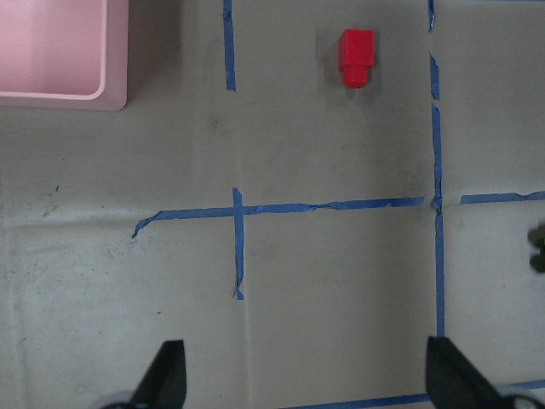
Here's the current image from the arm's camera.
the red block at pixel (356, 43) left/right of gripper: right
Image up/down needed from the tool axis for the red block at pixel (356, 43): up
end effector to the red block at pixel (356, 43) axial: 28.5 centimeters
